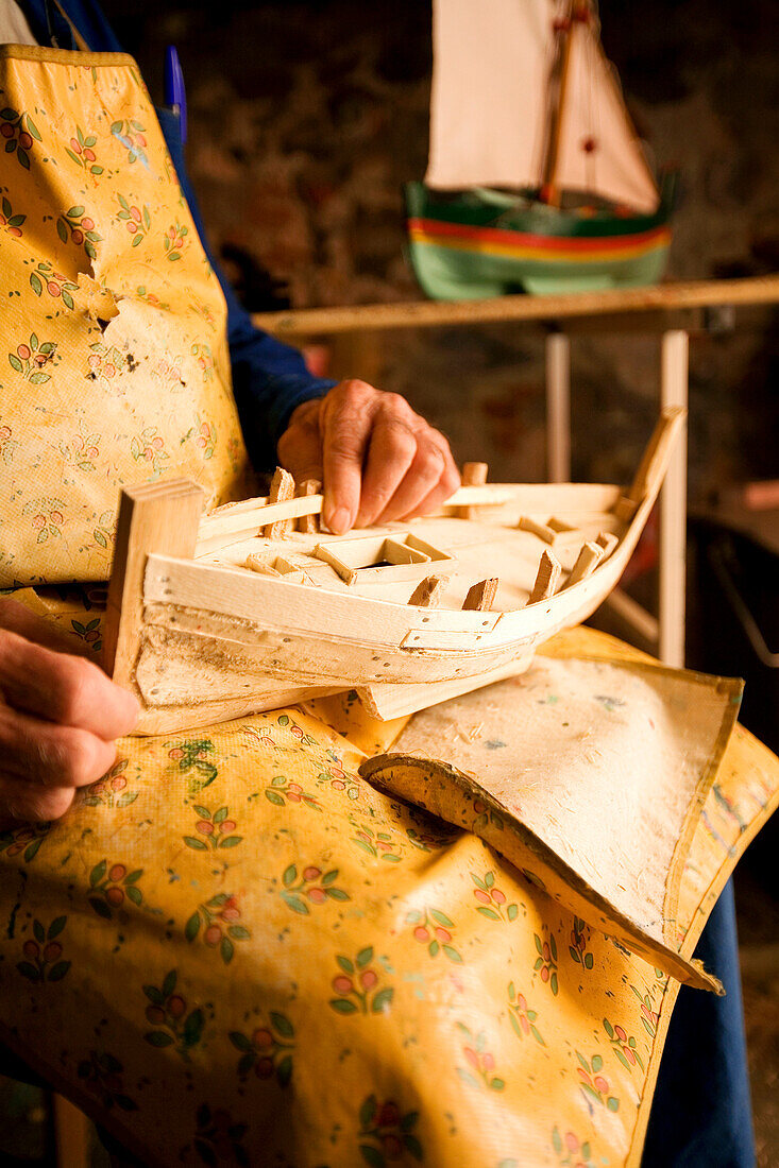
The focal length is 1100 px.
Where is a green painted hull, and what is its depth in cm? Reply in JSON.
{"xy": [530, 244], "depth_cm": 143.1}
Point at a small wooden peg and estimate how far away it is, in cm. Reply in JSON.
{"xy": [280, 497], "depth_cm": 60.9}
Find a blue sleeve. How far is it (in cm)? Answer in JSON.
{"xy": [252, 347], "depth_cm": 83.7}
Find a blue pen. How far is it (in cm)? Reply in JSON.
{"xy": [175, 89], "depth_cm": 81.0}
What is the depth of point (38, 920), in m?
0.482
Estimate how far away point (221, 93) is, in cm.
159.5
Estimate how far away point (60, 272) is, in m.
0.593
